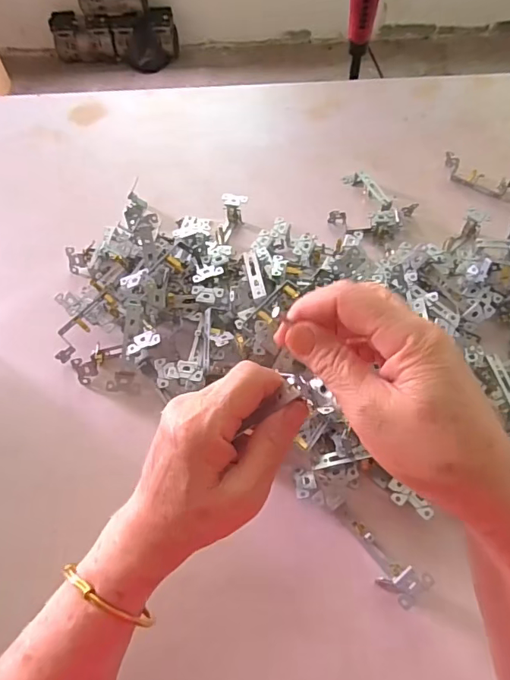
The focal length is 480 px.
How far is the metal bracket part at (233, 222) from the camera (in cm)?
59.7
